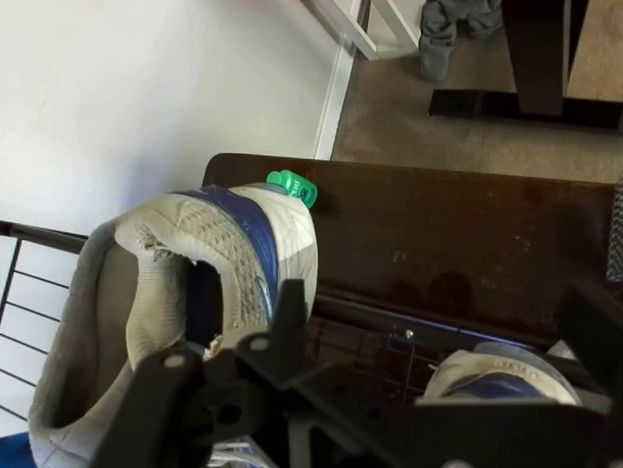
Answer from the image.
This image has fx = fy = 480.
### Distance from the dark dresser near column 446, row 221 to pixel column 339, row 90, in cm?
112.6 cm.

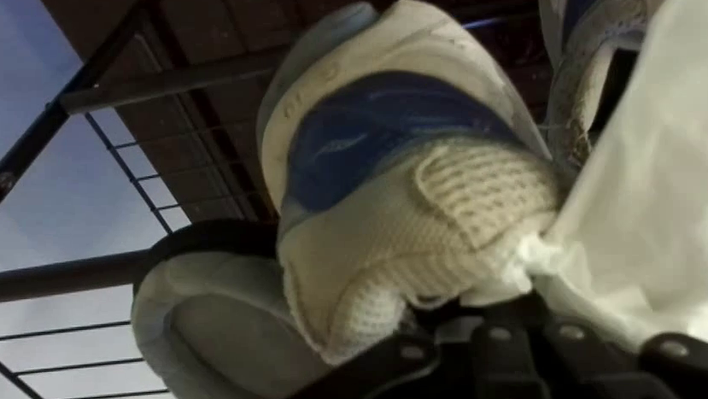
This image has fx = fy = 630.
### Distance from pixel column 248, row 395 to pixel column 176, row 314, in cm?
5.3 cm.

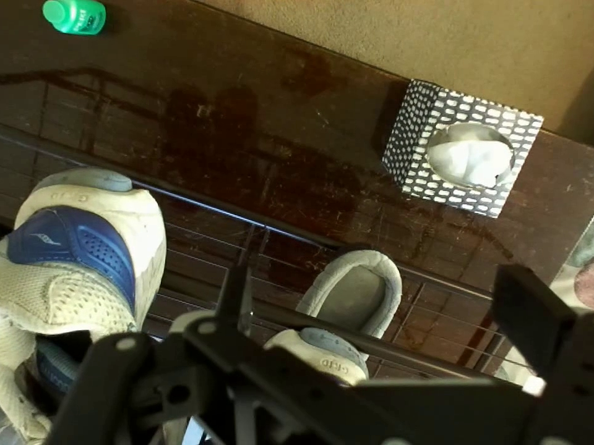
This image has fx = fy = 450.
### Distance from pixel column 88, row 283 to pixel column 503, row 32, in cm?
140.4 cm.

